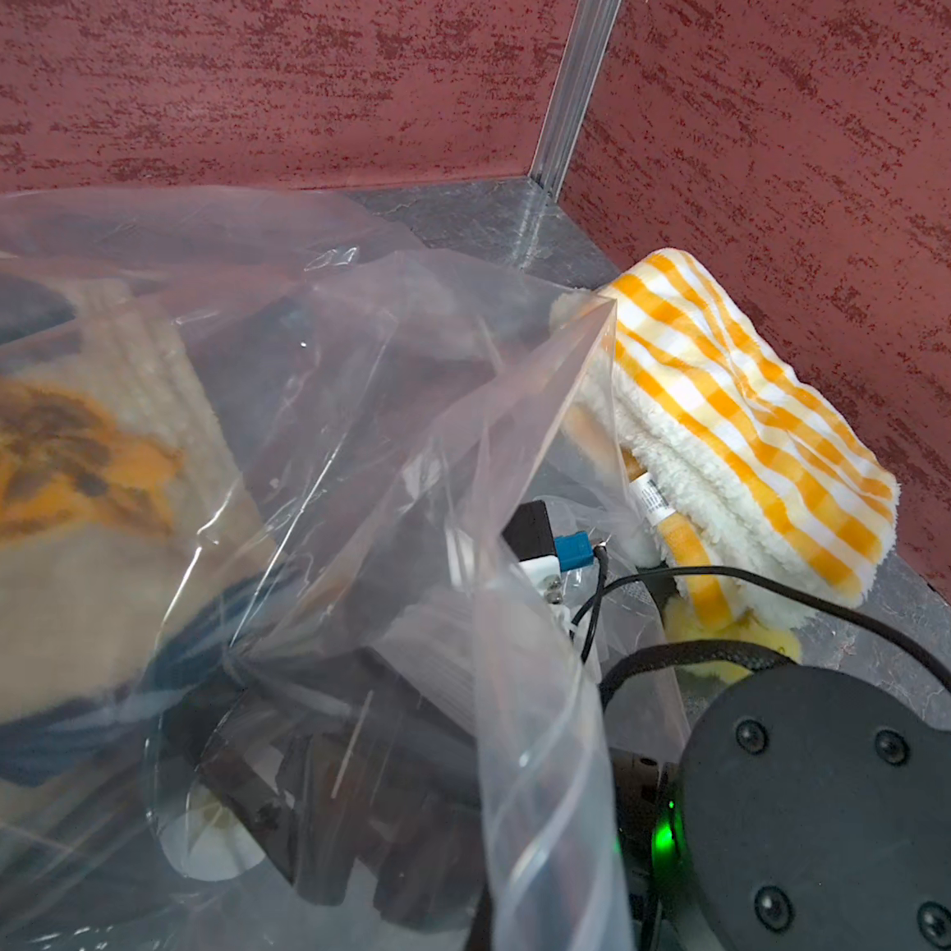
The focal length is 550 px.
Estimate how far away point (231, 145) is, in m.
0.491
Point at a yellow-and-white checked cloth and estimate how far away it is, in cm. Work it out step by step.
Location: (750, 453)
Edge pixels: (616, 335), (861, 601)
Span in the image = √((861 - 616)² + (601 - 335)²) = 362 px
Actual span ≈ 21.6 cm
Distance = focal length × actual span / span in the image = 550 × 21.6 / 362 = 32.8 cm
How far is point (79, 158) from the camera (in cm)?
43.2
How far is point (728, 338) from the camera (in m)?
0.439
